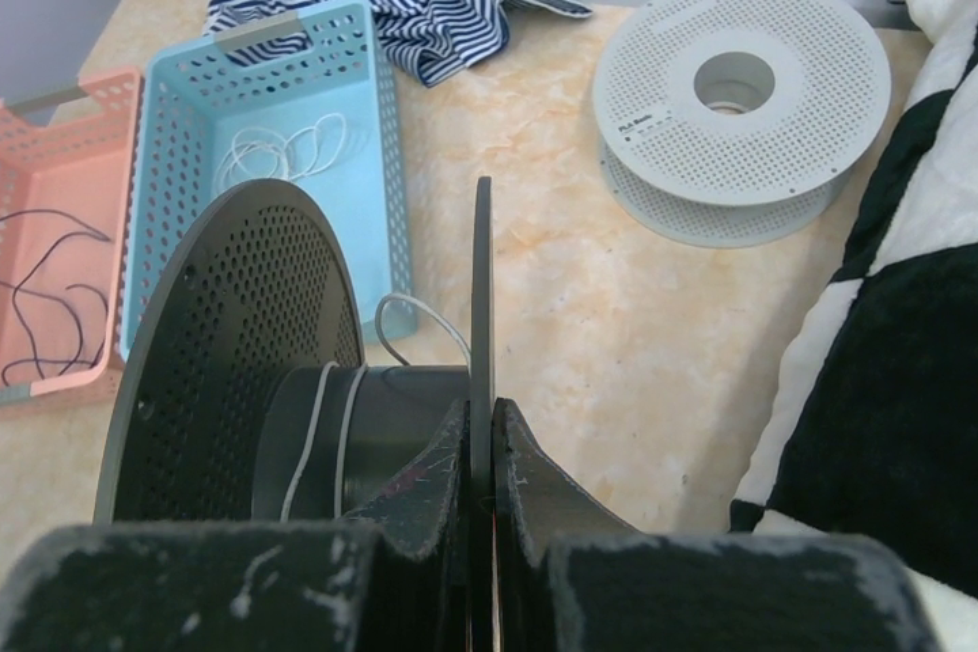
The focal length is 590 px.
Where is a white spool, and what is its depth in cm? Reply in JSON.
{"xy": [742, 88], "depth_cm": 43.2}
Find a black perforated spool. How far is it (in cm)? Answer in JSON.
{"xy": [250, 315], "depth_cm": 15.2}
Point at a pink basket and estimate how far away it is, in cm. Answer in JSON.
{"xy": [30, 184], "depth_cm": 60.7}
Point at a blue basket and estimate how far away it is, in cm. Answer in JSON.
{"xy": [209, 95], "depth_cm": 55.5}
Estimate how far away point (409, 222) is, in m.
0.507
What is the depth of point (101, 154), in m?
0.598
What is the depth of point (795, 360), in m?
0.354
